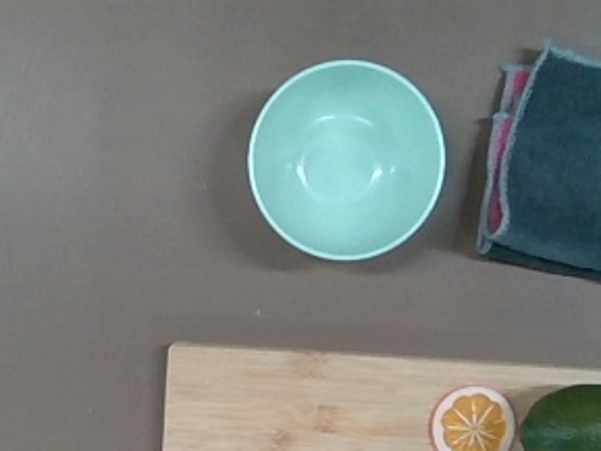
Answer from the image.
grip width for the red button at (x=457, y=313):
Not in this picture.
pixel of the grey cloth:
(x=585, y=161)
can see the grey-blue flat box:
No.
